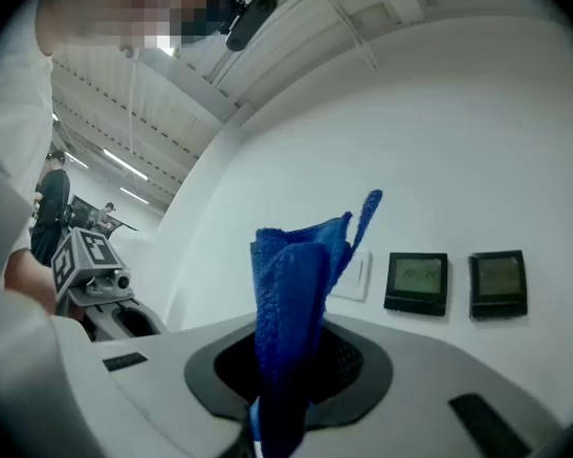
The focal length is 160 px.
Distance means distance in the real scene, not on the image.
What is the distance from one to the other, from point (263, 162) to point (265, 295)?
0.714 meters

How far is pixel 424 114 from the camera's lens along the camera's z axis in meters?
0.258

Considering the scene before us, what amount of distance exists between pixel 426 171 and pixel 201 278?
2.769 feet

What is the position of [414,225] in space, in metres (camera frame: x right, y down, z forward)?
(0.207, -0.007, 0.212)

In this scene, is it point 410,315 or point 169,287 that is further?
point 169,287

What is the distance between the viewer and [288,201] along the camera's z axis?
44.7 centimetres

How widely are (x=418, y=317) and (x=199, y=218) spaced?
1257 mm

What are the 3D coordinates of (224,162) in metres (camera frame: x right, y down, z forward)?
(-0.489, -0.520, 1.167)

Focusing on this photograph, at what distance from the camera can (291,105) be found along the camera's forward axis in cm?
85.0

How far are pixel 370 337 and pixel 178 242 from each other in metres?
1.227

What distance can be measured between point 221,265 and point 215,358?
562mm

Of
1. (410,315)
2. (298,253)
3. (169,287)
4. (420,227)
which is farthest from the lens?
(169,287)

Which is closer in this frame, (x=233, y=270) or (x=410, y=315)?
(x=410, y=315)

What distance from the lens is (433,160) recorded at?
22.1 centimetres

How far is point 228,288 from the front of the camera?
1.549 feet

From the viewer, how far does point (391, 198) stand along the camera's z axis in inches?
10.14

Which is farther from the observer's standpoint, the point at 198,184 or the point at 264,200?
the point at 198,184

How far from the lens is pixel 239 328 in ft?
0.244

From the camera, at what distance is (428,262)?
17.0cm

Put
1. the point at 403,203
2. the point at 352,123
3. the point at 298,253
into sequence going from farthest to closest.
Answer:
the point at 352,123 → the point at 403,203 → the point at 298,253

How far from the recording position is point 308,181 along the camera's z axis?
1.400 ft

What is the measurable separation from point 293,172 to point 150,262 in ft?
3.530

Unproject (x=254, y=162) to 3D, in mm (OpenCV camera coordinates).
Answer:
(-169, -340, 781)
